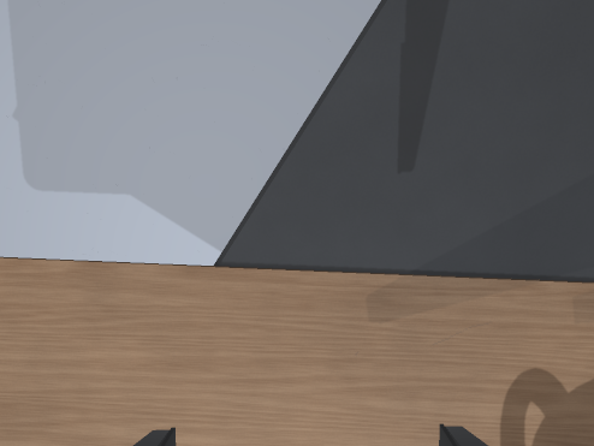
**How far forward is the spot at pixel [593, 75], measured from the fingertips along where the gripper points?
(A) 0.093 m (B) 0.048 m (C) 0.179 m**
(B)

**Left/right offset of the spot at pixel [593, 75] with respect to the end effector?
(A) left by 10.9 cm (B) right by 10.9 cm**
(B)

